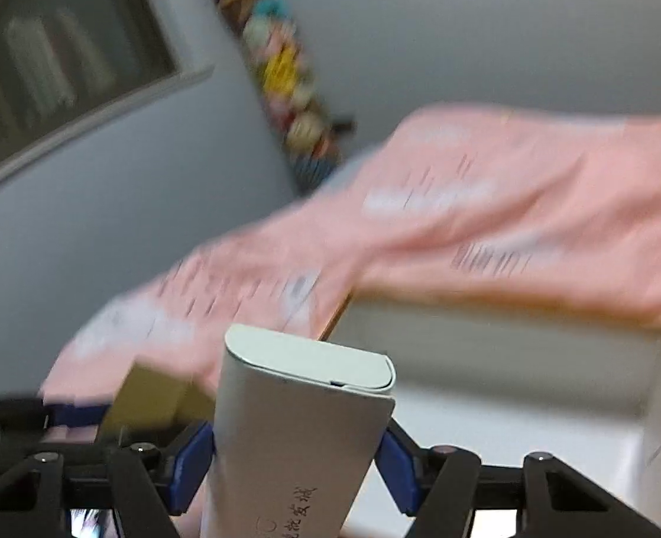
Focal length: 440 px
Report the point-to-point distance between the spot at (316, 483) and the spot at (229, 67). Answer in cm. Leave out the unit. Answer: 209.2
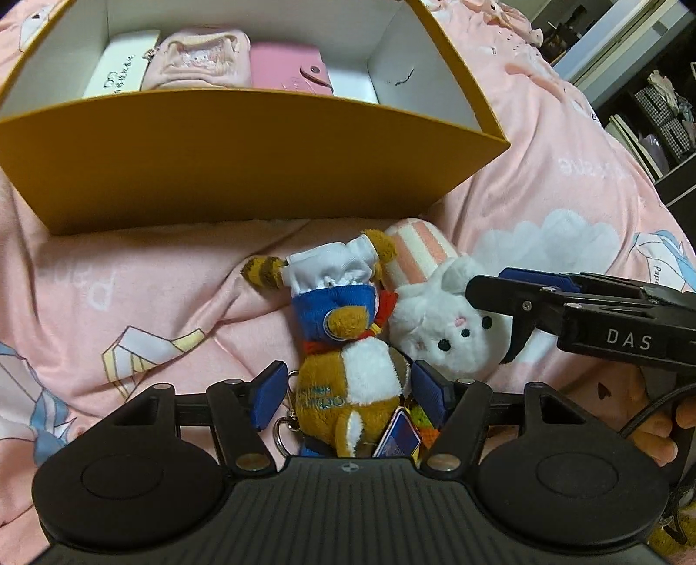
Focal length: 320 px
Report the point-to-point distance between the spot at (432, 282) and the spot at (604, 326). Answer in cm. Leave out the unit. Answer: 9.7
